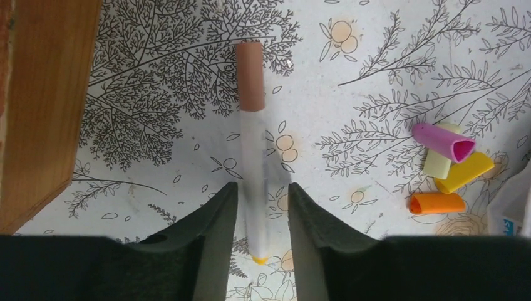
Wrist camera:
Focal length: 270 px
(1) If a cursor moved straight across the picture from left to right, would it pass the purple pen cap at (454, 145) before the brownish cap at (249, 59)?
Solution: no
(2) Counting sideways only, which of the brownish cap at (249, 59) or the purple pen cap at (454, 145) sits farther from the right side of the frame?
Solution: the brownish cap
